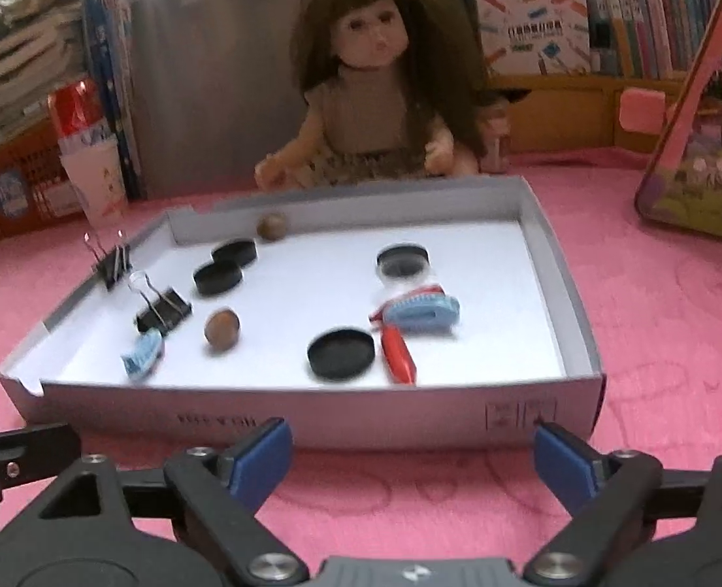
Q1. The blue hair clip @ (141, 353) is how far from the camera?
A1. ~24.9 cm

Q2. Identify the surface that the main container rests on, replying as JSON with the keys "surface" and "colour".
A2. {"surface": "cloth-covered surface", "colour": "pink"}

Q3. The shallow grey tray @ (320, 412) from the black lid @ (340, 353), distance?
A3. ~6.4 cm

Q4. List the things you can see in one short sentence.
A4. There are black binder clips, round black caps, brown nut-like objects, and small blue and red items in a shallow box, with a doll, a paper cup and books behind it.

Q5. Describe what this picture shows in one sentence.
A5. A gripper faces a shallow, light-coloured box holding assorted small objects, with a long-haired doll sitting behind it.

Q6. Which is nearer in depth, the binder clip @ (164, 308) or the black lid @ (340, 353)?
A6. The black lid

